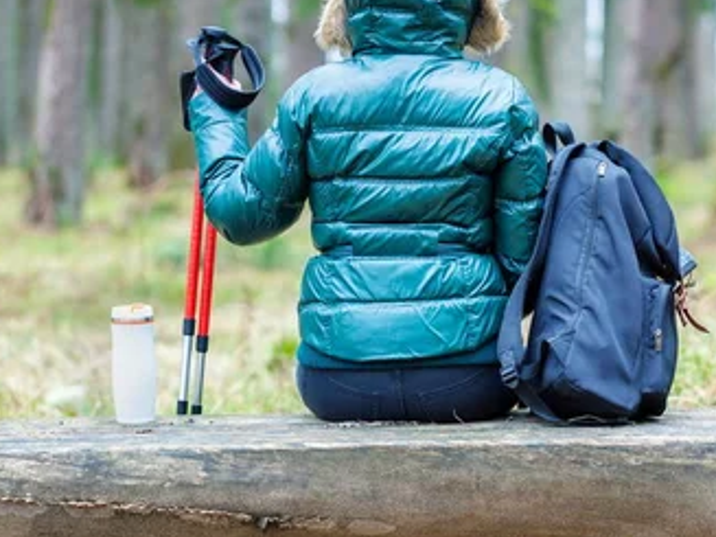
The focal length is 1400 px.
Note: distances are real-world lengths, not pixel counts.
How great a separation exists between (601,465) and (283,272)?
7798 millimetres

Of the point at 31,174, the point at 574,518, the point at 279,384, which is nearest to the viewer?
the point at 574,518

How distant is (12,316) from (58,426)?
17.5ft

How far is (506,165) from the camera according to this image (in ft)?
12.7

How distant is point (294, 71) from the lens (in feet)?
64.4

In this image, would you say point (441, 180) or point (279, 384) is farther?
point (279, 384)

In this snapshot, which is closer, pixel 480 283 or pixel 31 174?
pixel 480 283

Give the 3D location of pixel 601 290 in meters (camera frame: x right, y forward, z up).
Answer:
(0.65, 3.71, -0.06)

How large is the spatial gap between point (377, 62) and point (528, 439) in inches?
44.4

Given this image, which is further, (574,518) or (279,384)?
(279,384)

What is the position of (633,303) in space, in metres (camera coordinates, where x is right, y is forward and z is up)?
(0.74, 3.73, -0.09)

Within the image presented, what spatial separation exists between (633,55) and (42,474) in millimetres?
11735

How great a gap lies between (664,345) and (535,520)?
605 mm

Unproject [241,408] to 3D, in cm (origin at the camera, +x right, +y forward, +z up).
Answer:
(-54, 650, -65)

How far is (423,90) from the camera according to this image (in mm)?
3835

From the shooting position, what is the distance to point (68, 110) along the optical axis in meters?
14.3

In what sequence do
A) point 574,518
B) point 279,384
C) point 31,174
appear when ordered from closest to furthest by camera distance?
1. point 574,518
2. point 279,384
3. point 31,174

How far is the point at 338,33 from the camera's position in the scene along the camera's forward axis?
13.7 ft

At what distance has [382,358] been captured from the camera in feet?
12.6

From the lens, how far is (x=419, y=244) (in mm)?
3830

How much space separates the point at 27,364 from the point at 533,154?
413 centimetres

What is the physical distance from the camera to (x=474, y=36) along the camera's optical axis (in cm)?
418

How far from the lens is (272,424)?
4007 millimetres
